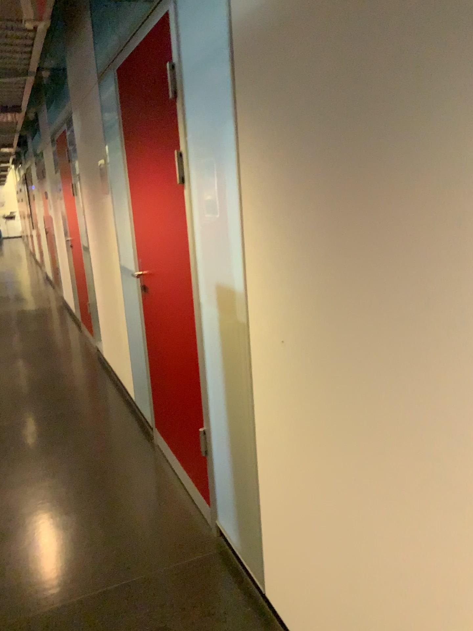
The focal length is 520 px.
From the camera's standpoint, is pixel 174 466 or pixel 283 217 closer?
pixel 283 217

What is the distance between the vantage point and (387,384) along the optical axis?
1.03 m

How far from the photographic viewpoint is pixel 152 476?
109 inches

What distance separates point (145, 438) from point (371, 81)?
2.69 m

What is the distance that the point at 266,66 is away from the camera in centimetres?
131

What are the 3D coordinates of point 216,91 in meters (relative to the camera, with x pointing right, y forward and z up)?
(-0.06, 1.63, 0.68)

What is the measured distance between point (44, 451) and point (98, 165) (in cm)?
194

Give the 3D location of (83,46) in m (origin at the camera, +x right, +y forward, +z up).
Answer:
(-0.94, 3.25, 1.62)

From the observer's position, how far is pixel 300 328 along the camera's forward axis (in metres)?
1.34

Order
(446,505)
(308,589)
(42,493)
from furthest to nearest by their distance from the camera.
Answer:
(42,493) > (308,589) > (446,505)

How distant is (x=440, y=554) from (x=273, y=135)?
996 mm

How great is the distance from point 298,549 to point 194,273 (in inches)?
42.2

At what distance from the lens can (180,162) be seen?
6.74 ft

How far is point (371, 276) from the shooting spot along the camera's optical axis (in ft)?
3.36

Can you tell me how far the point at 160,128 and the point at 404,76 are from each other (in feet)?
5.32

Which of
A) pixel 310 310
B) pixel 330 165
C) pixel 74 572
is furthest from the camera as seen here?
pixel 74 572

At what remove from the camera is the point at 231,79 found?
1524 mm

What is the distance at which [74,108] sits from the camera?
11.6 feet

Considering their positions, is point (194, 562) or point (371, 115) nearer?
point (371, 115)

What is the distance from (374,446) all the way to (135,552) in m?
1.49

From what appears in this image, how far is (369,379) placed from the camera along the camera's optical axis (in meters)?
1.08

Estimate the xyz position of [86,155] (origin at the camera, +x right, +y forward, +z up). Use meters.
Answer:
(-1.07, 3.74, 1.09)

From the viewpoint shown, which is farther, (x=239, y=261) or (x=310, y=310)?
(x=239, y=261)
